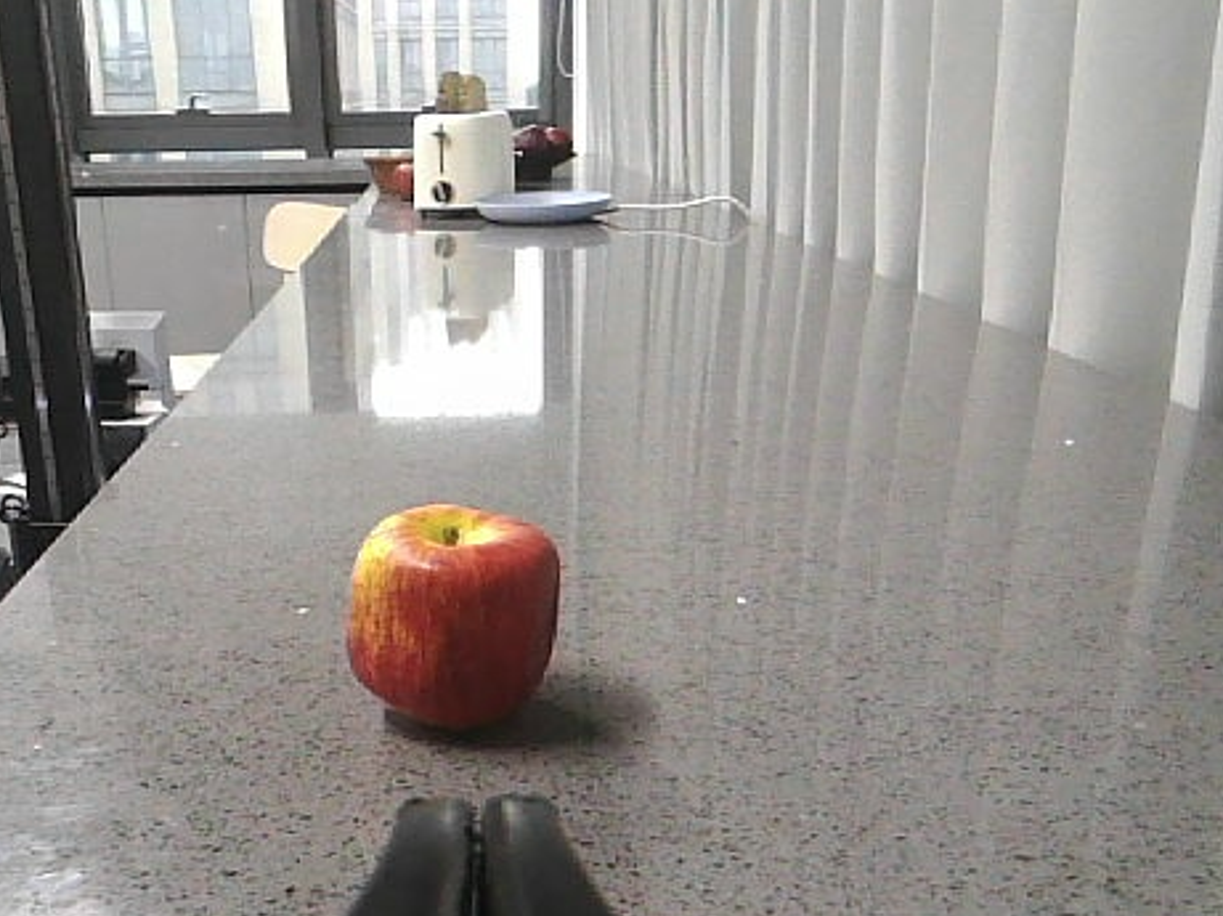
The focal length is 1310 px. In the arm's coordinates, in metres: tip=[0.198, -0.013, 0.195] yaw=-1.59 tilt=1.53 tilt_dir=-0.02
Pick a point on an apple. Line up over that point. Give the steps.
Apple: at (452, 617)
Spot straight below the gripper: below the image
Offset right in the image: about -0.004 m
Offset up in the image: about 0.268 m
Image right, in the arm's axes = (cos(yaw), sin(yaw)) = (cos(-1.59), sin(-1.59)) = (-0.019, -1.000)
Image up, in the arm's axes = (-sin(yaw), cos(yaw)) = (1.000, -0.019)
Move = offset right * image right + offset up * image up = -0.004 * (-0.019, -1.000) + 0.268 * (1.000, -0.019) = (0.268, -0.001) m
Goal = tip + move = (0.198, -0.013) + (0.268, -0.001) = (0.466, -0.014) m
Distance to move = sqrt(0.268^2 + (-0.001)^2) = 0.268 m
Lined up before the move (within 0.02 m)? 0.268 >= 0.02, so no
